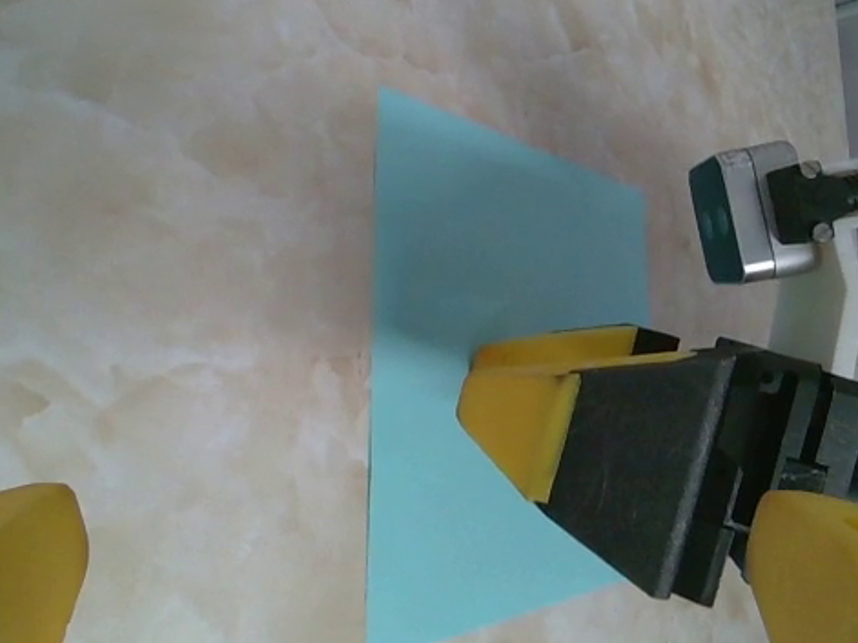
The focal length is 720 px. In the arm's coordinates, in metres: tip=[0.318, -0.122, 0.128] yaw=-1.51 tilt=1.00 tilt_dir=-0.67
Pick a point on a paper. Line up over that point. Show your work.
Paper: pixel (505, 239)
Where the gripper would land: (71, 475)
Gap right in the image ≈ 0.167 m
Gap up in the image ≈ 0.090 m
Image right, in the arm's axes = (cos(yaw), sin(yaw)) = (cos(-1.51), sin(-1.51)) = (0.061, -0.998)
Image up, in the arm's axes = (-sin(yaw), cos(yaw)) = (0.998, 0.061)
Move = gap right · image right + gap up · image up = 0.167 · (0.061, -0.998) + 0.090 · (0.998, 0.061) = (0.100, -0.161) m
Goal = tip + move = (0.318, -0.122) + (0.100, -0.161) = (0.418, -0.283) m
Distance to move = √(0.100² + (-0.161)²) = 0.190 m
Already lined up (within 0.02 m)? 0.190 ≥ 0.02, so no
